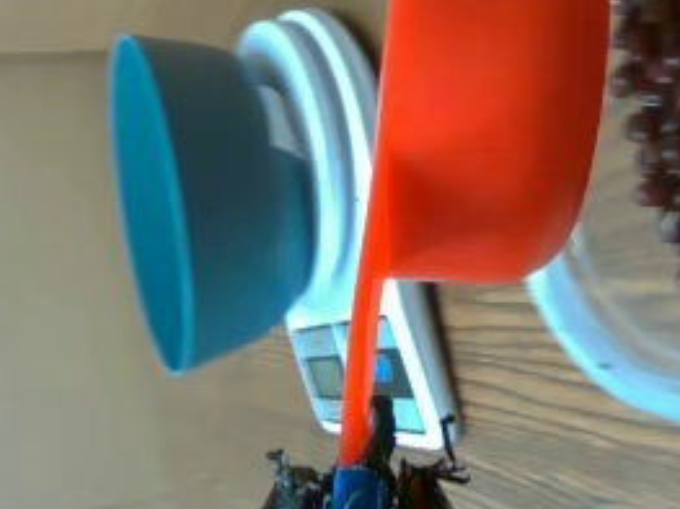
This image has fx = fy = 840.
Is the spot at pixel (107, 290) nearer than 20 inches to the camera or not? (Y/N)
N
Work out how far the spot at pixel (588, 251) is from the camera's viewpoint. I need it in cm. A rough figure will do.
Estimated at 17 centimeters.
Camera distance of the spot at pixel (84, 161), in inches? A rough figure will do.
The depth is 45 inches.
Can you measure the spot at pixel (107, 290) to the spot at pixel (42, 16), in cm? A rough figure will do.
37 centimeters or so.
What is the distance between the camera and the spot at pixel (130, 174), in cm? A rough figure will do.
About 49 centimeters.
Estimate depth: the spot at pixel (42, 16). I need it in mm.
The camera is 992 millimeters from the spot at pixel (42, 16).
